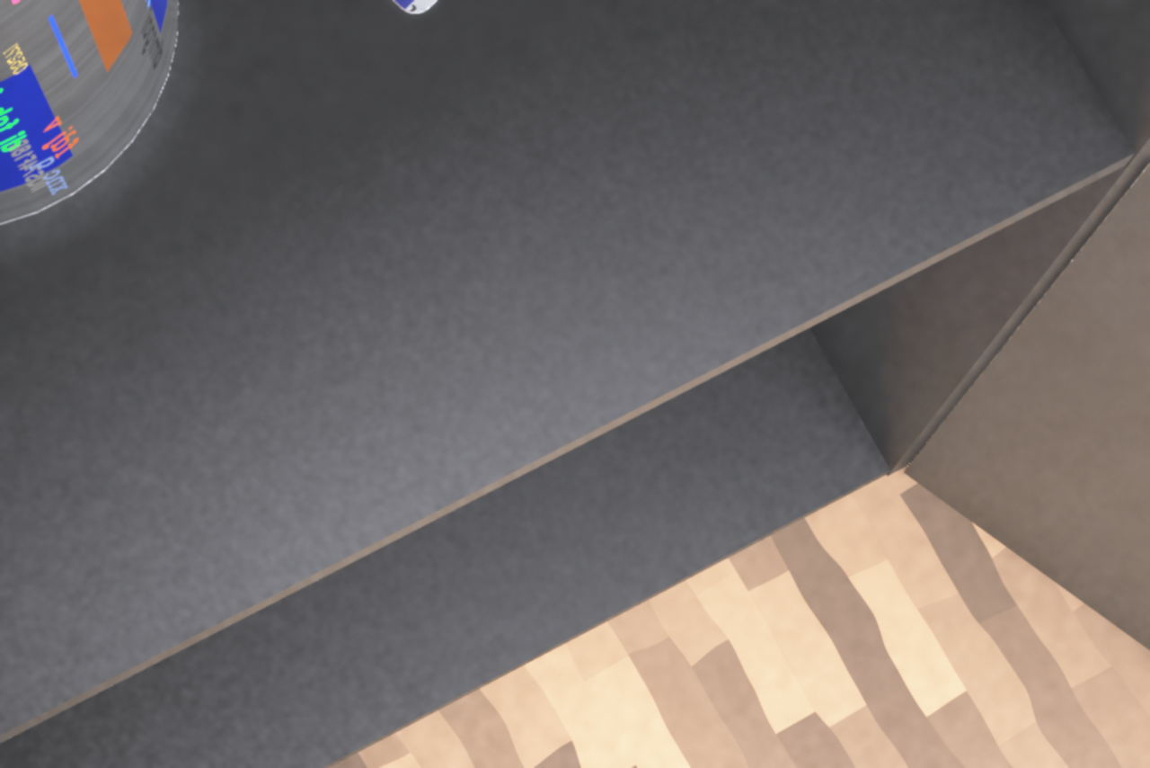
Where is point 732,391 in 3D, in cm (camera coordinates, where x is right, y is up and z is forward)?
(4.2, -0.2, 68.5)

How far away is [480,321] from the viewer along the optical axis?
41.8 cm

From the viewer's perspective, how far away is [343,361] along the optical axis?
41.6 cm

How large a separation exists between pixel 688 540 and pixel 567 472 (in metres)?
0.04

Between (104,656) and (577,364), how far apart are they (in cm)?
8.9

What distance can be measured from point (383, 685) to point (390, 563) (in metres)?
0.03

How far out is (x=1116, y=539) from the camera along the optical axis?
61.6 cm

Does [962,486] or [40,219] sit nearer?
[40,219]

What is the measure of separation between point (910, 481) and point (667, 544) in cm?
6.9

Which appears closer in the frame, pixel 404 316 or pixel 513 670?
pixel 404 316

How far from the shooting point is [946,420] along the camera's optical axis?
0.62 metres

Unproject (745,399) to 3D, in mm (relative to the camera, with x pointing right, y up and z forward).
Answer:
(46, -4, 685)

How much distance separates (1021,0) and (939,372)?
0.17m

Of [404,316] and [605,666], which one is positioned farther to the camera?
[605,666]

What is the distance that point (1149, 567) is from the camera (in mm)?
618

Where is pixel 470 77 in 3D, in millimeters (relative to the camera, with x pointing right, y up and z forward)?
(-18, 51, 428)

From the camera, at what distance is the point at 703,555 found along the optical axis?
674 mm

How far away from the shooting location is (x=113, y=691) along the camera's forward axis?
66.0 cm

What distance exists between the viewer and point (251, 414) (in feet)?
1.35

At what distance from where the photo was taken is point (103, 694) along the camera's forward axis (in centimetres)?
66.0

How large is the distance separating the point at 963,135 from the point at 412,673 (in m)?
0.28
